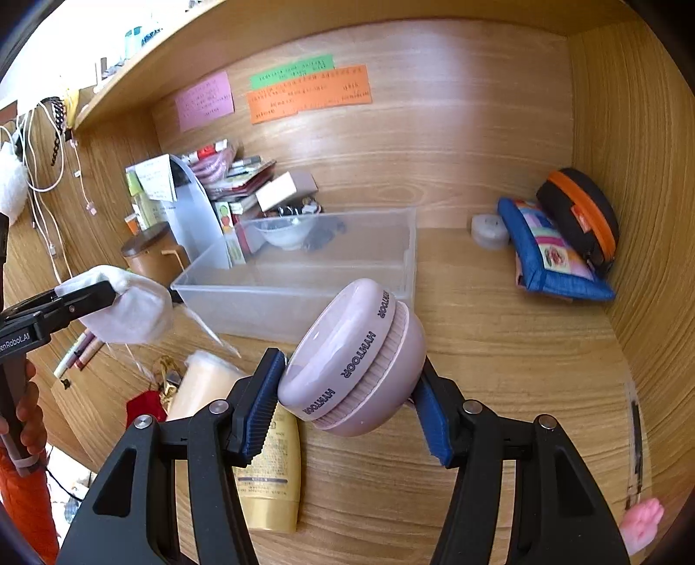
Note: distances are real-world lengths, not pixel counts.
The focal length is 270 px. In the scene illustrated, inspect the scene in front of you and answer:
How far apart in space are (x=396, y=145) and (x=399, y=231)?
0.486 feet

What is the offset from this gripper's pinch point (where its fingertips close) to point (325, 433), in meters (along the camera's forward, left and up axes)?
(0.058, 0.015, -0.076)

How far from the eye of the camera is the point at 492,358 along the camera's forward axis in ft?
0.700

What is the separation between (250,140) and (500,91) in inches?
16.43

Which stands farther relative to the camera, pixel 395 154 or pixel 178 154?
pixel 178 154

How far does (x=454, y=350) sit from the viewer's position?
0.232 meters

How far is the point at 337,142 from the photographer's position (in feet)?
1.244

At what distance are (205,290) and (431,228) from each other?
0.350 m

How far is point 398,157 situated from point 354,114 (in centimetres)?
9.5

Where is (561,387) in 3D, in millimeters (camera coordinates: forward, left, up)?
(168, -194, -88)

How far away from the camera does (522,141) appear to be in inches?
11.23

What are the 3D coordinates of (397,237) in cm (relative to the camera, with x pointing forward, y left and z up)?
(33.0, -6.9, 6.5)

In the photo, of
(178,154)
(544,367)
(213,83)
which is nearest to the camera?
(544,367)

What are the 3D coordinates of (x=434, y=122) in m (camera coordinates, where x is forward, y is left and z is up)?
(0.319, -0.132, 0.241)

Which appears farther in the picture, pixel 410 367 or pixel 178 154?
pixel 178 154

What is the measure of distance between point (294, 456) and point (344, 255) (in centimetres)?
26.9

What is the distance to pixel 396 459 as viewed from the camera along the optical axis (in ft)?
0.533

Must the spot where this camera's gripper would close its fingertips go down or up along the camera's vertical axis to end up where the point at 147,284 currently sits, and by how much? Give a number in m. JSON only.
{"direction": "up", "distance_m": 0.039}

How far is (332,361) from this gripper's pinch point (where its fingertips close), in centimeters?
5.4

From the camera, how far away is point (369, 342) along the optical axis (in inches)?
3.16

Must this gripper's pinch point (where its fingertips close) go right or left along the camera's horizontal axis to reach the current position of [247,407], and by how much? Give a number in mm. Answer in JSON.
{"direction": "left", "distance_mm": 31}

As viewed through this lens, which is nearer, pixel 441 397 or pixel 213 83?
pixel 441 397

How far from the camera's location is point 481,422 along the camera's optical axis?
6.5cm

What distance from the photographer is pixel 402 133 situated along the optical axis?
13.52 inches

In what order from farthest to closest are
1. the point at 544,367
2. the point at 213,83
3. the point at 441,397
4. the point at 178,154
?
the point at 178,154 > the point at 213,83 > the point at 544,367 > the point at 441,397

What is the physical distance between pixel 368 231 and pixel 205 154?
30.9 centimetres

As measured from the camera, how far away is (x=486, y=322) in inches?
9.76
